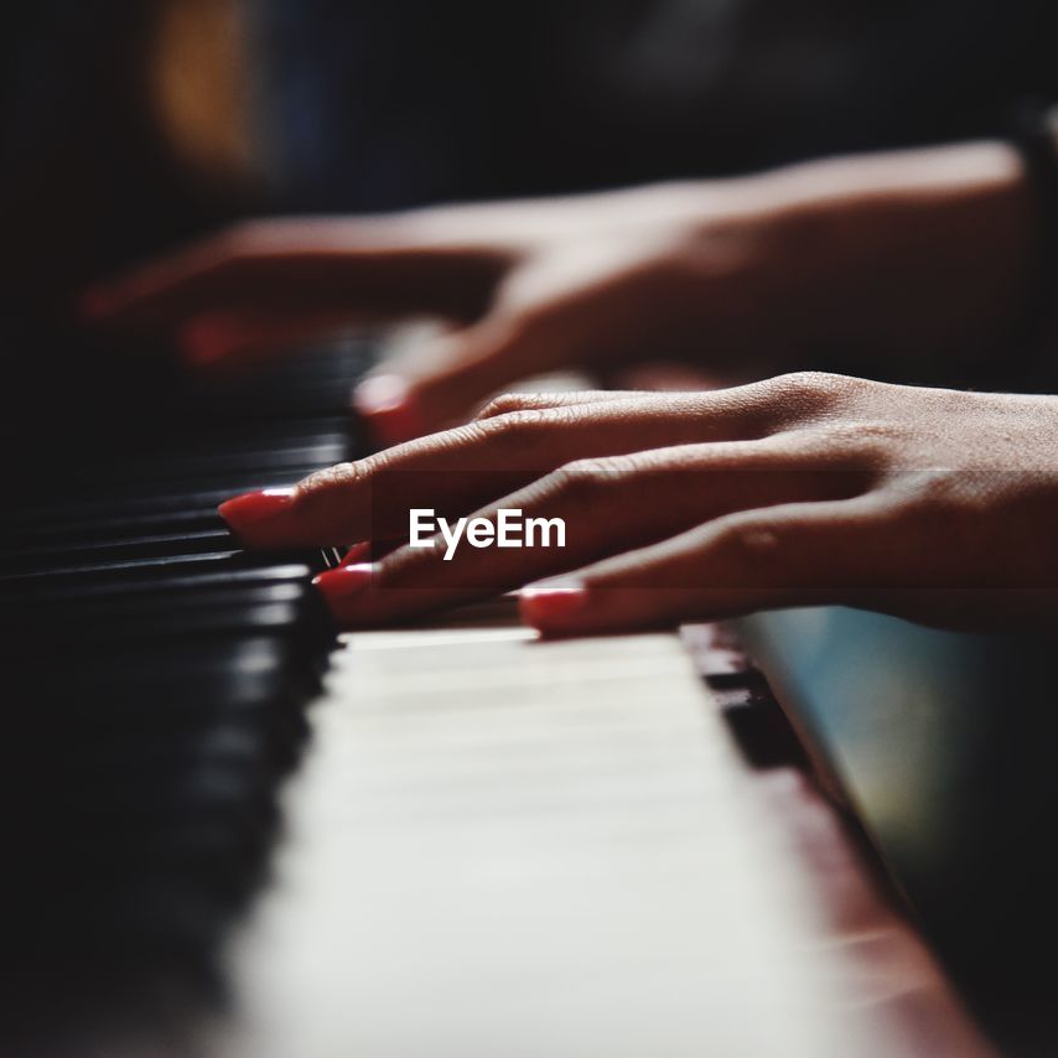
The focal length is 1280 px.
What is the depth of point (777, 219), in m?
0.274
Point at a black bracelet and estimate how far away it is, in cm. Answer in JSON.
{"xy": [1049, 226], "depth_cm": 26.0}
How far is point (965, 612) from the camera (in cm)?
14.8
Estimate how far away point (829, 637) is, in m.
0.283
